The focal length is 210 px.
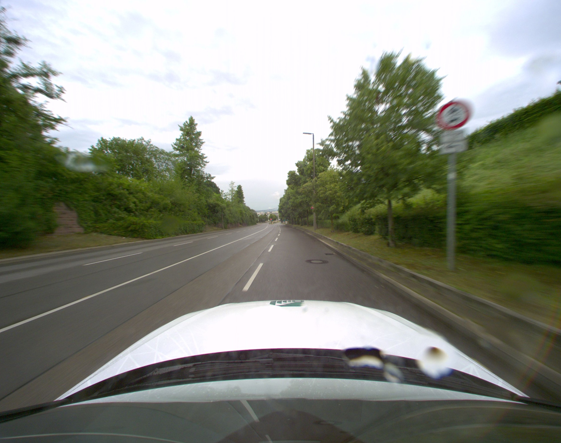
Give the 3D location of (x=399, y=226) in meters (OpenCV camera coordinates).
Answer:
(4.72, 0.18, 8.23)

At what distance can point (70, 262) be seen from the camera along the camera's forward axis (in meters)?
8.12

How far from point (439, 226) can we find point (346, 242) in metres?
4.78

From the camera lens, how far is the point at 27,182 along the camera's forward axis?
10.0 metres

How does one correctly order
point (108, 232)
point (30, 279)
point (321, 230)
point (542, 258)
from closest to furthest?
point (542, 258)
point (30, 279)
point (108, 232)
point (321, 230)

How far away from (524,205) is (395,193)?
2.45 m

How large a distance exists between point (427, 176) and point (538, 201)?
266cm

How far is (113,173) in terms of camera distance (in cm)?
1764

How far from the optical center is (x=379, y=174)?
5.98 metres

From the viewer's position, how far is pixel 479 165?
1452cm

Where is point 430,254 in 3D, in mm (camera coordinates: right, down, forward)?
(4384, 946, 6064)

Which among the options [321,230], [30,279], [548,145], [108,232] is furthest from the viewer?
[321,230]

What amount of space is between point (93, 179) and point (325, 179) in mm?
17826

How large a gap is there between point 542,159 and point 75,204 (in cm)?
2618

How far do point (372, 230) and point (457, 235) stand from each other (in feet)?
21.3

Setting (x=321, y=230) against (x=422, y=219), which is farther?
(x=321, y=230)

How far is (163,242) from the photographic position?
1585cm

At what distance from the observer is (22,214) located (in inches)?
360

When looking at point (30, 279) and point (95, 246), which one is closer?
point (30, 279)

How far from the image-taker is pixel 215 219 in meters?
37.9

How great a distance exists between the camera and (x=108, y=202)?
16.8 m

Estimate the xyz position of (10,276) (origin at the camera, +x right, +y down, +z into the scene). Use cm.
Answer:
(-762, 155, 610)

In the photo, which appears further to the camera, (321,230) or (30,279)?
(321,230)
